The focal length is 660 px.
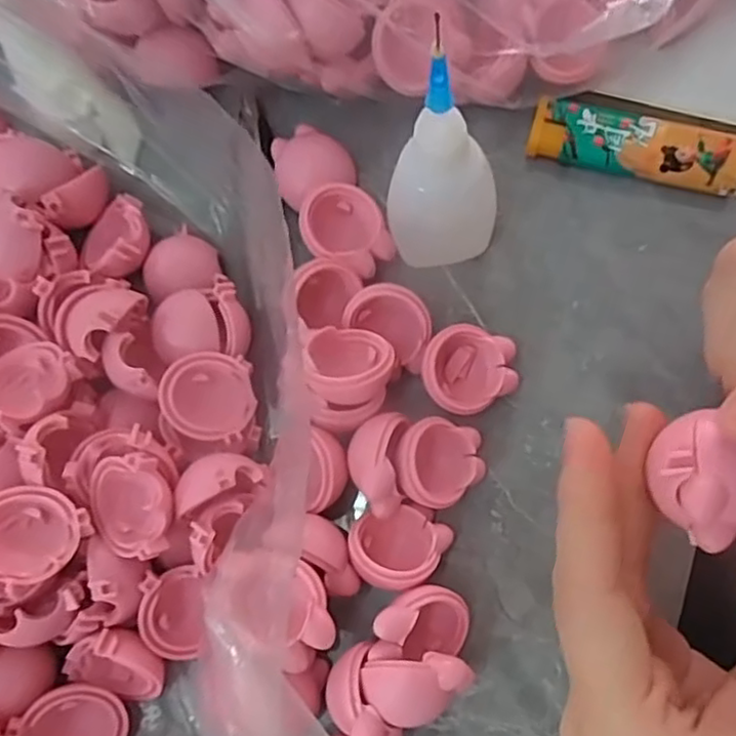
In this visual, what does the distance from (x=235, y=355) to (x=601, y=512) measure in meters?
0.13

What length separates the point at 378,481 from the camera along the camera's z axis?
8.00 inches

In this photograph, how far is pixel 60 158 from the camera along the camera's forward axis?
0.27 metres

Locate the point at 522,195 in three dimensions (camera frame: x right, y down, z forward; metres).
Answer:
(0.059, -0.063, 0.256)

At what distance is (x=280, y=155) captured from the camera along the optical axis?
0.870 ft

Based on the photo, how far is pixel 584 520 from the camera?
14.5 cm

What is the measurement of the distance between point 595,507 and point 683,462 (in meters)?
0.02

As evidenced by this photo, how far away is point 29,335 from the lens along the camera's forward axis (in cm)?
23.5

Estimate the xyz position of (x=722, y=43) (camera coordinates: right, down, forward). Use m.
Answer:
(0.137, -0.122, 0.260)

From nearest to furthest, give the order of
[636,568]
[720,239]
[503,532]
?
[636,568] < [503,532] < [720,239]

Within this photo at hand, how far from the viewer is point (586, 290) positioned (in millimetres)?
243

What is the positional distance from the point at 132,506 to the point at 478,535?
0.367 ft

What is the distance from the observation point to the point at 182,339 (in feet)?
0.76

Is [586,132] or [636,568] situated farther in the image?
[586,132]

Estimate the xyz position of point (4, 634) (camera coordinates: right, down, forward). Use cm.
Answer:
(-10.4, 7.8, 19.5)

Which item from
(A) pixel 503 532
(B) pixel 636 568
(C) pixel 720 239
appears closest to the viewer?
(B) pixel 636 568

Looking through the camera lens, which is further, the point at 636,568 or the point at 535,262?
the point at 535,262

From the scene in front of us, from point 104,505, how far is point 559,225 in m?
0.18

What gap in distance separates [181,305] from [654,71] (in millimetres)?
195

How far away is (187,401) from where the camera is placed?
8.72 inches

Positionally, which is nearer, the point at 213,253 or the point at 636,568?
the point at 636,568

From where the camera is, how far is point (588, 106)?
25.4cm

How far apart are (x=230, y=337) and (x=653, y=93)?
185mm
